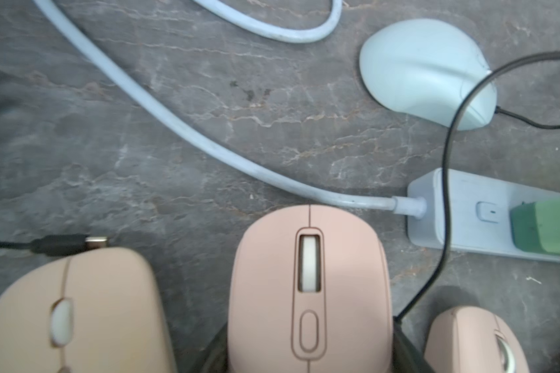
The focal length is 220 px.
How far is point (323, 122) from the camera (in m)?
0.149
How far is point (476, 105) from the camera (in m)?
0.151
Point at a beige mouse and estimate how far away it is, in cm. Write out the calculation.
Pixel: (311, 303)
Endpoints: (230, 300), (390, 300)
Size in pixels = 390 - 230 = 160 px
Real size ≈ 5.4 cm
Distance = focal length × real size / size in pixels = 220 × 5.4 / 160 = 7.4 cm
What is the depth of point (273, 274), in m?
0.077
